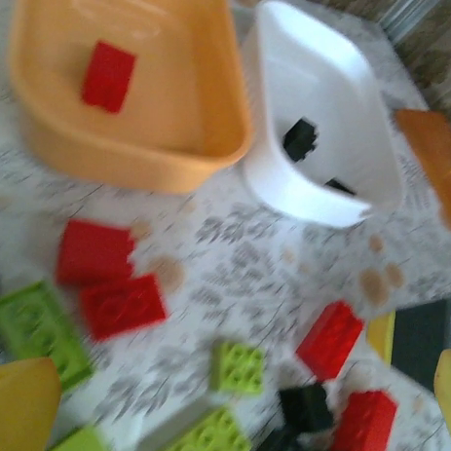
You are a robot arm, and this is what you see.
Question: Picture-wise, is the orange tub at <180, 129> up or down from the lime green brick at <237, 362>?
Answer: Up

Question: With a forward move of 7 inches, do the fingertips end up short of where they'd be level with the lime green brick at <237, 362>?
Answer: No

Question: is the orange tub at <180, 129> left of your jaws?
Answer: Yes

